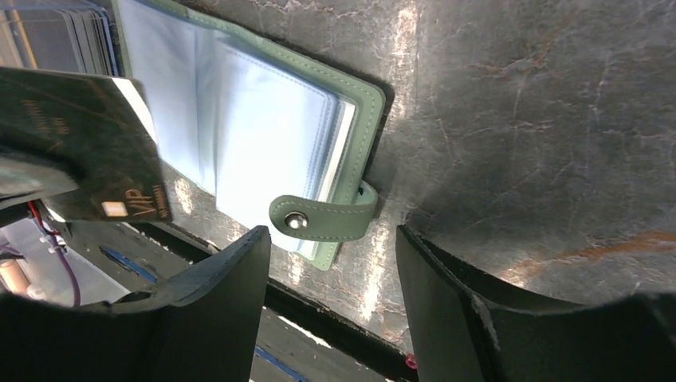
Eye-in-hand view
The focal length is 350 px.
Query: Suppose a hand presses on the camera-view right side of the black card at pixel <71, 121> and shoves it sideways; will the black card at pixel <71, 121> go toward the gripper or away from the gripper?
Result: away from the gripper
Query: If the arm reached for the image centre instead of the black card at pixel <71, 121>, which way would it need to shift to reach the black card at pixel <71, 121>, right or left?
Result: left
